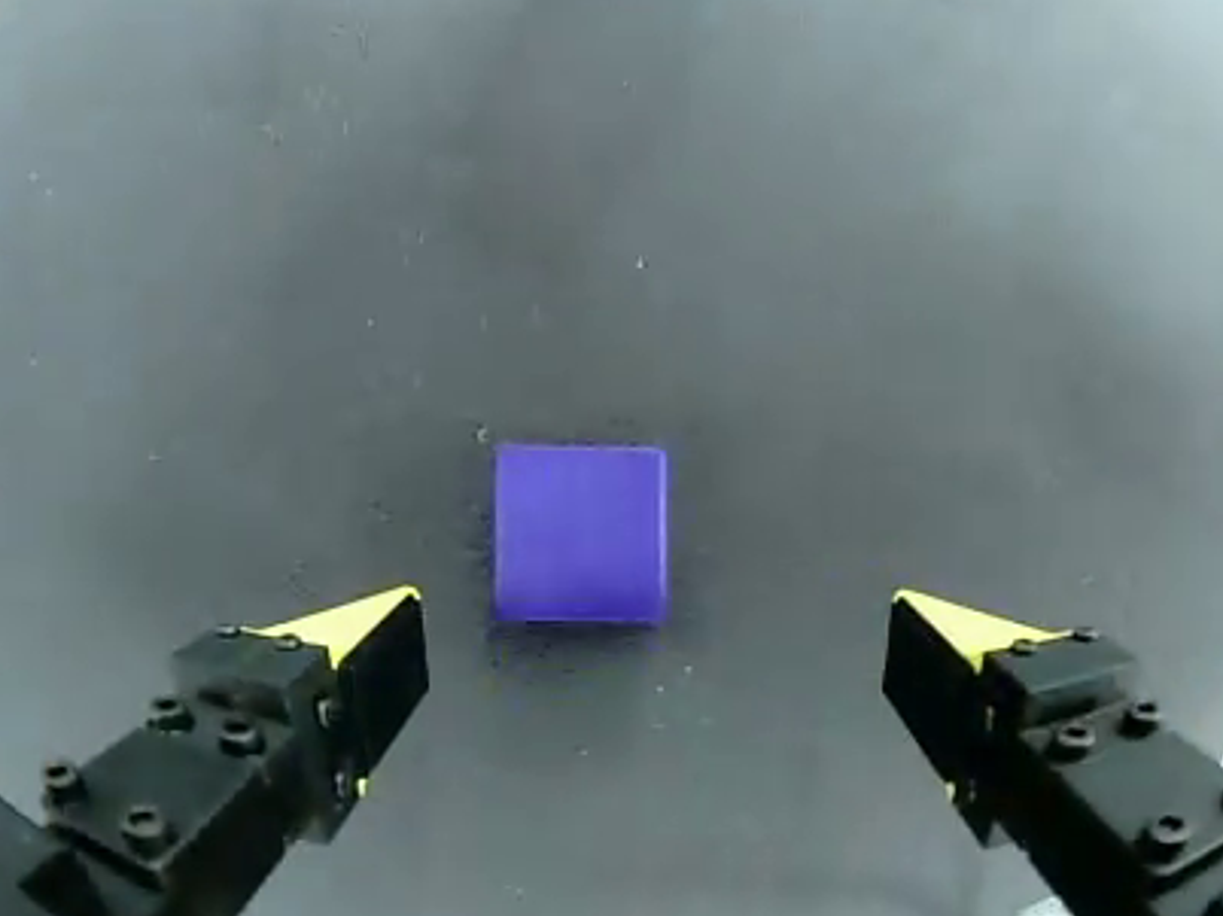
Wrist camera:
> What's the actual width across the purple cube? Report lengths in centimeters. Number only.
2.9
